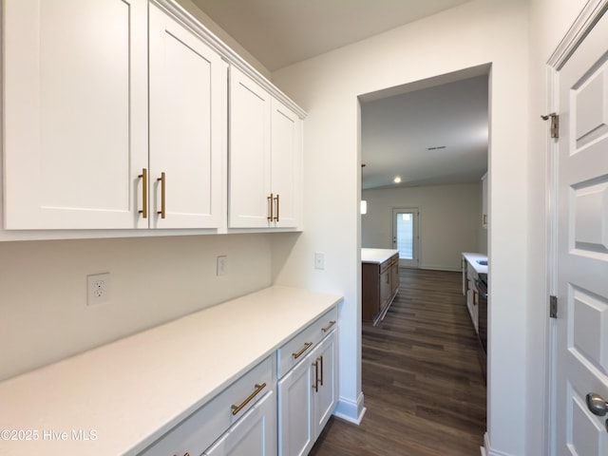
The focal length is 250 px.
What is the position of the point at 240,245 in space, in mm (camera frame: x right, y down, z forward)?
(-456, 127, 1805)

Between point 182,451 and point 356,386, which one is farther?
point 356,386

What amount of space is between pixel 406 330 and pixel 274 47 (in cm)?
347

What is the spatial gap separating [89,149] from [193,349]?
32.1 inches

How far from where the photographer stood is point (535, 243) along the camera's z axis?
1218 millimetres

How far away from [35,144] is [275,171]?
1114mm

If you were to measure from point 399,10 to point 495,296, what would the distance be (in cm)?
176

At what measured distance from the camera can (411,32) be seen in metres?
1.58

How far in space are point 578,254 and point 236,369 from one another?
1281mm

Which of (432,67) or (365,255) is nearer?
(432,67)

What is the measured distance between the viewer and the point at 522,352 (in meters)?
1.35

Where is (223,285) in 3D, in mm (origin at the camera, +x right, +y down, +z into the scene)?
(-537, 384, 1673)

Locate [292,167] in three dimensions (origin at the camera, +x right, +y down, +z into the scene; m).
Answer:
(-0.09, -0.43, 1.80)

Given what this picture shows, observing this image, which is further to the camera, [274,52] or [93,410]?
[274,52]

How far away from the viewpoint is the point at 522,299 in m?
1.35

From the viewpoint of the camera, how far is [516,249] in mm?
1358

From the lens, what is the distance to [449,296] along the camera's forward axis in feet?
16.0

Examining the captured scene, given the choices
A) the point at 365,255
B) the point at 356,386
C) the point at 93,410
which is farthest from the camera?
the point at 365,255

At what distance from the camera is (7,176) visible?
632 millimetres

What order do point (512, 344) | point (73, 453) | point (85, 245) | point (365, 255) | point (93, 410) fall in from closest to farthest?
1. point (73, 453)
2. point (93, 410)
3. point (85, 245)
4. point (512, 344)
5. point (365, 255)

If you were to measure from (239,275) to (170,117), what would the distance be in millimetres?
1117

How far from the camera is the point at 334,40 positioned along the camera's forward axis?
1734 millimetres

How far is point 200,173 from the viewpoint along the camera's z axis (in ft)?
3.76
